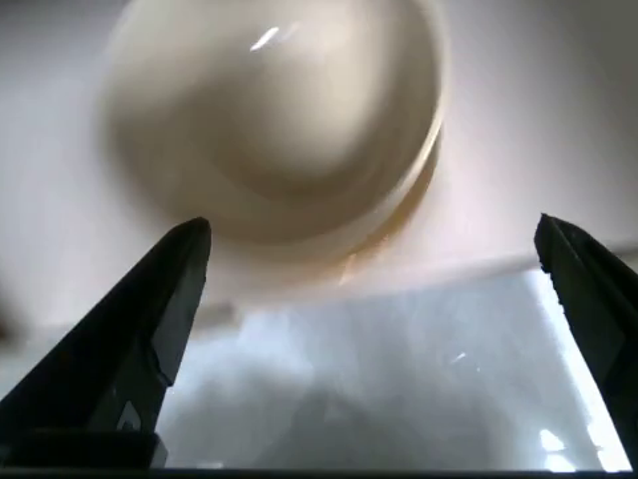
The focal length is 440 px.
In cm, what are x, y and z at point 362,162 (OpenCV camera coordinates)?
(2.2, -3.9, 22.2)

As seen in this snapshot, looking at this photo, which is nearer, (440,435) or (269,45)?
(269,45)

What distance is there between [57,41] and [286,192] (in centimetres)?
18.1

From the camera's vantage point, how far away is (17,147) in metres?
0.273

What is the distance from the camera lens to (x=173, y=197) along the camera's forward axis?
242 millimetres

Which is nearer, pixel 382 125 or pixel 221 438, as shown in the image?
pixel 382 125

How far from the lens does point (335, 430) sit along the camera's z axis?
25.71 inches

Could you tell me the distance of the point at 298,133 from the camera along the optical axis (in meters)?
0.228

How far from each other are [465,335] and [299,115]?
0.492m

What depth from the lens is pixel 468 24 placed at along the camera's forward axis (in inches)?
8.11

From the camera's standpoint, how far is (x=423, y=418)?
0.625 metres

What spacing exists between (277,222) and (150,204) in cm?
7.1

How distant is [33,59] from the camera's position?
282 millimetres

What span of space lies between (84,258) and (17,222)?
2.11 inches

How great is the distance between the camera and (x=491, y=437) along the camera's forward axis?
1.963ft

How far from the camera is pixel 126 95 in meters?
0.258

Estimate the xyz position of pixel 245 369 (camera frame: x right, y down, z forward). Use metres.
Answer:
(-0.114, 0.203, 0.690)

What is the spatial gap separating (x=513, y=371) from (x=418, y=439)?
16.9 centimetres

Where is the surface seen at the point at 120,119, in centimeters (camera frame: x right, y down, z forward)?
(-11.4, -7.0, 25.7)

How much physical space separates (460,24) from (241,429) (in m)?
0.653

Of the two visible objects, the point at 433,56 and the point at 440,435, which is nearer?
the point at 433,56
